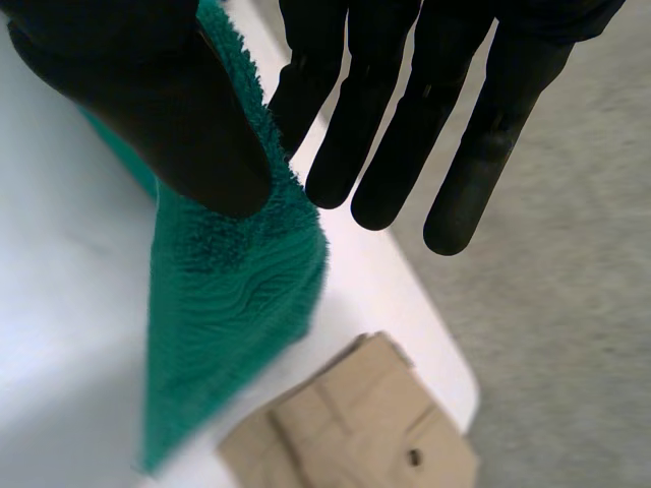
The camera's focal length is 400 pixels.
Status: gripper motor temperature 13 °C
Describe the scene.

A black robotic hand reaches in from the top of the view, over a fuzzy green cloth on a white table. A brown cardboard-like object lies near the table's edge. Beyond the table is a blurry grey-beige floor.

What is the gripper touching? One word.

Cloth

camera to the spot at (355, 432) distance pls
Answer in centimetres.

35.6 cm

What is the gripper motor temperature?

The gripper motor temperature is 13 °C.

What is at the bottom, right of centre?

A brown cardboard-like object

